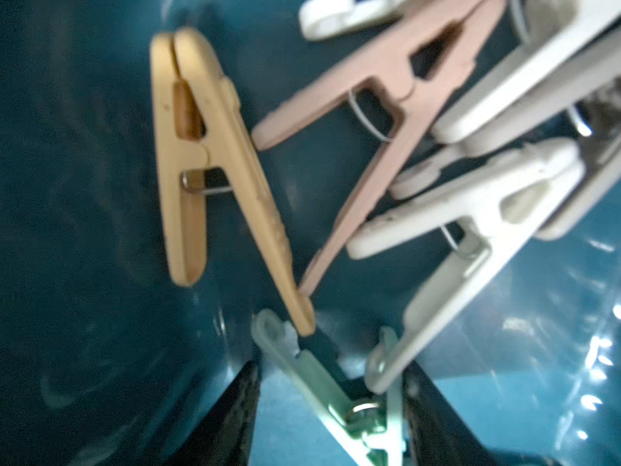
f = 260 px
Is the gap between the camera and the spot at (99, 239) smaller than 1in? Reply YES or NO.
NO
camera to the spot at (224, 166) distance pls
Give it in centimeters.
It's about 6.2cm away.
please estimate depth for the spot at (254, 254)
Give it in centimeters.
It's roughly 8.4cm from the lens.
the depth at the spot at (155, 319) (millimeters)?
I'd estimate 78mm.
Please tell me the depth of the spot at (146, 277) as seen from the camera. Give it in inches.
2.9in or so.
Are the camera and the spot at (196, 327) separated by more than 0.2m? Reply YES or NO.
NO
